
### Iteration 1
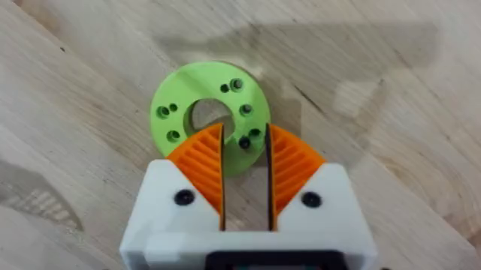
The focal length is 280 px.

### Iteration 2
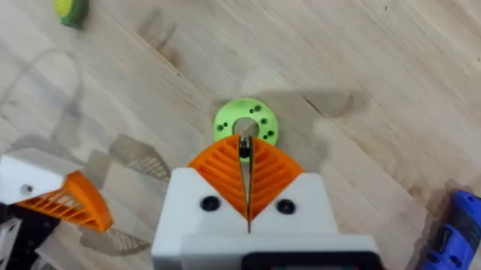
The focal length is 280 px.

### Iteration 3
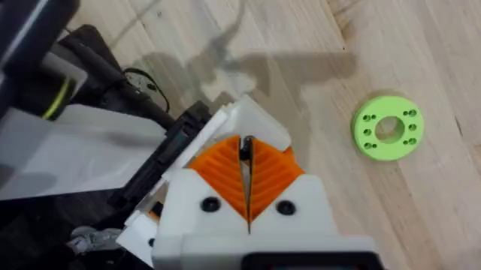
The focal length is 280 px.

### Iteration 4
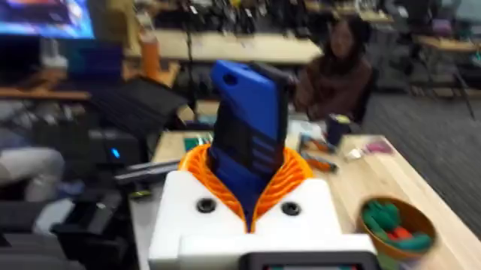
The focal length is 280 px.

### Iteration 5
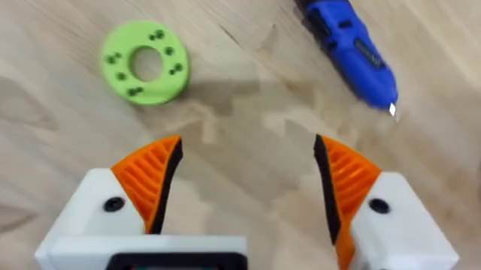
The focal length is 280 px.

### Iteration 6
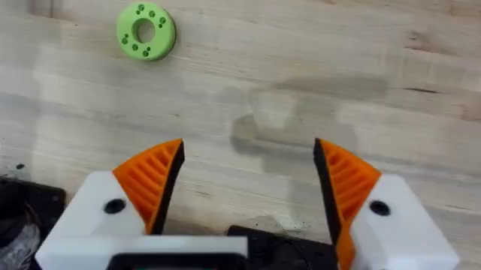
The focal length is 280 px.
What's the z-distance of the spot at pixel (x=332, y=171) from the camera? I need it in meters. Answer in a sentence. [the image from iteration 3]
It's 0.405 m away.

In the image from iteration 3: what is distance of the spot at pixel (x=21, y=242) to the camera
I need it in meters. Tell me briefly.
Maybe 1.511 m.

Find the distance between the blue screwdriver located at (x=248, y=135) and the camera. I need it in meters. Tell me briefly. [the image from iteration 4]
Approximately 0.169 m.

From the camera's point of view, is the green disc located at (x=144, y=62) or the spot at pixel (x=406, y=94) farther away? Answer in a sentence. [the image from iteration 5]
I think the spot at pixel (x=406, y=94).

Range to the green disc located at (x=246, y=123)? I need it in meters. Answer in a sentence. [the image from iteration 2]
The camera is 0.389 m from the green disc located at (x=246, y=123).

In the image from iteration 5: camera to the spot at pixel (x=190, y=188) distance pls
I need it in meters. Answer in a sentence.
The camera is 0.343 m from the spot at pixel (x=190, y=188).

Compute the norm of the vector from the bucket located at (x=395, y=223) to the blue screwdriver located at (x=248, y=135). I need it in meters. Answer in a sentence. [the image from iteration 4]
The distance is about 0.505 m.

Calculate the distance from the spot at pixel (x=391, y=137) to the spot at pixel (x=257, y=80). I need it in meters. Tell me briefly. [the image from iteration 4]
roughly 2.541 m

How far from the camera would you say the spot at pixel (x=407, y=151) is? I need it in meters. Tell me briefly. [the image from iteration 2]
Approximately 0.387 m.

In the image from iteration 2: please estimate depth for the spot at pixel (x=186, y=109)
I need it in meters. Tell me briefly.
Close to 0.394 m.

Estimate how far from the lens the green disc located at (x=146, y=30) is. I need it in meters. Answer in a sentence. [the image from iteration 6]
It's about 0.443 m away.

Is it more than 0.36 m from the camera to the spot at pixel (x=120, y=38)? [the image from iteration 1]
No

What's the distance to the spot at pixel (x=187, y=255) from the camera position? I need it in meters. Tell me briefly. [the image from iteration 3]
0.101 m.

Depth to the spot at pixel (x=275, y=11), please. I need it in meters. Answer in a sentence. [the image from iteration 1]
The camera is 0.207 m from the spot at pixel (x=275, y=11).

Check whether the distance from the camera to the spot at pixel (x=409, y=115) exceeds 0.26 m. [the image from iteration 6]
Yes

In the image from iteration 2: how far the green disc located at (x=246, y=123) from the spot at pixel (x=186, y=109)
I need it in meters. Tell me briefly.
Estimated: 0.088 m.

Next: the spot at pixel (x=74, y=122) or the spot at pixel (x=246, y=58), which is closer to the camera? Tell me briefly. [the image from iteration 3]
The spot at pixel (x=74, y=122), it seems.

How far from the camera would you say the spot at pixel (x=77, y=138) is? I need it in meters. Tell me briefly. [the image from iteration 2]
About 0.405 m from the camera.

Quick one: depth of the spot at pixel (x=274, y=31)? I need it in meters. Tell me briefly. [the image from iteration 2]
Roughly 0.380 m from the viewpoint.

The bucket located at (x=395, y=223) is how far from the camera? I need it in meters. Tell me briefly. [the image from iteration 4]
Estimated at 0.538 m.

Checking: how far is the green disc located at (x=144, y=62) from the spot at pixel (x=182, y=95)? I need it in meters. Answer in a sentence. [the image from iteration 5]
That's roughly 0.055 m.

